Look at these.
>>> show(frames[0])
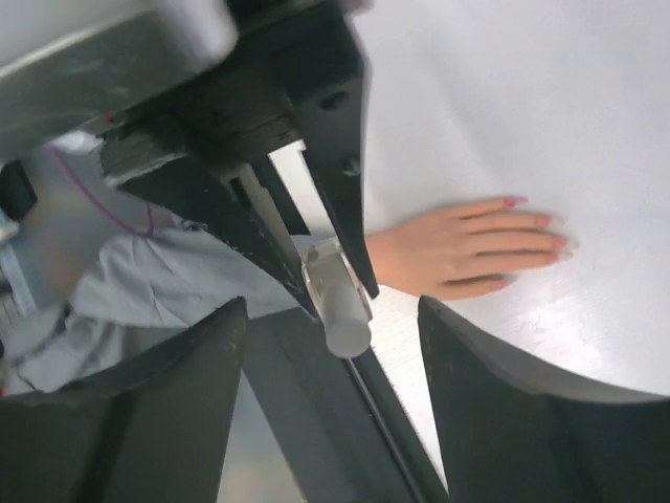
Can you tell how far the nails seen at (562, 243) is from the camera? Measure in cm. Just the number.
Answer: 35.8
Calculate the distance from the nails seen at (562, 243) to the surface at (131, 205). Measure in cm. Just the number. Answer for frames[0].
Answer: 52.7
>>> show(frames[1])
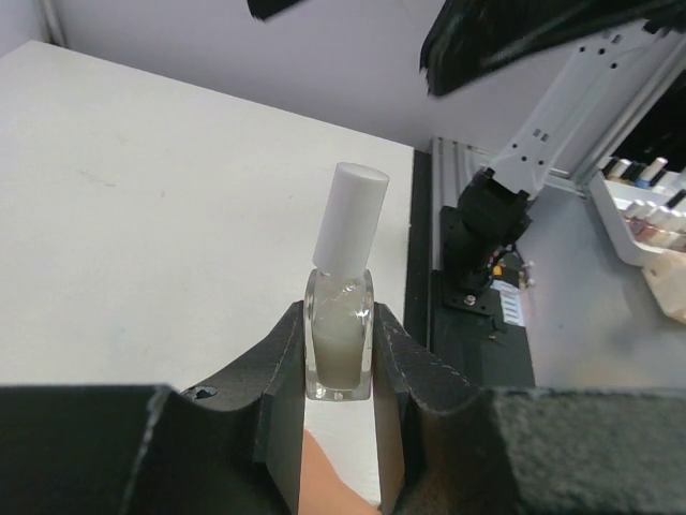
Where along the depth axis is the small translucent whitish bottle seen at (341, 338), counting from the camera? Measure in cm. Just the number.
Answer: 12.3
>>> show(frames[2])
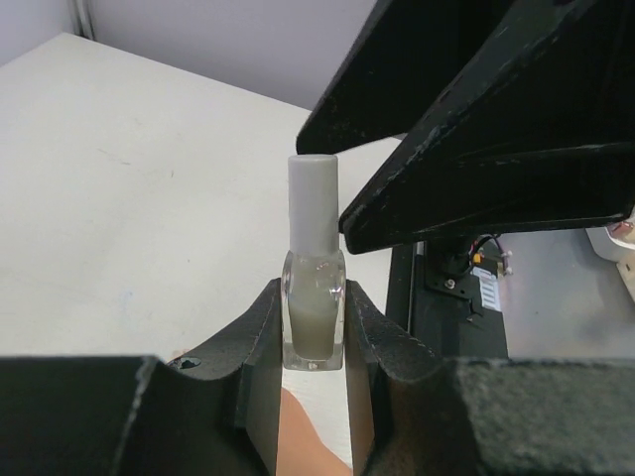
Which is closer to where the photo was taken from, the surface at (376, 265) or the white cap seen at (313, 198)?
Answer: white cap seen at (313, 198)
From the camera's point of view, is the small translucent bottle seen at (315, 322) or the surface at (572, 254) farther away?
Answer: surface at (572, 254)
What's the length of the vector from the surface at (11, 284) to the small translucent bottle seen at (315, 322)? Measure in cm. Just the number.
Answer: 44.4
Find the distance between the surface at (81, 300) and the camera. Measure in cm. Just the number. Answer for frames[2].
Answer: 42.4
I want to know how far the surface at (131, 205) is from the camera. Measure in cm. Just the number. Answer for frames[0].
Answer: 56.0
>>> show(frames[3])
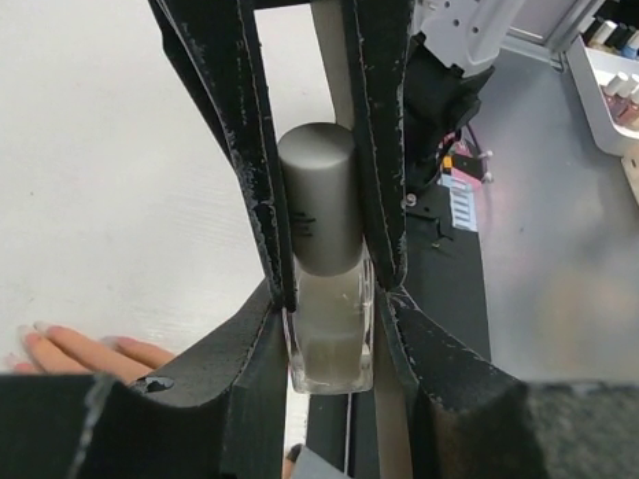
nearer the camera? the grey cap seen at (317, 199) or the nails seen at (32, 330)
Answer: grey cap
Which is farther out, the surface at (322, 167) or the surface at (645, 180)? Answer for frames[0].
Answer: surface at (645, 180)
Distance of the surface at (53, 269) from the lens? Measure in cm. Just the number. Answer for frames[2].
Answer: 43.8
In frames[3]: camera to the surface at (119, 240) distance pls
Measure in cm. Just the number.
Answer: 46.1
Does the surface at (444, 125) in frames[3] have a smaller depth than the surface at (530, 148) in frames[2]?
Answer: no
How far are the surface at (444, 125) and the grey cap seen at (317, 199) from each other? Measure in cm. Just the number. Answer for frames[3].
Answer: 43.9
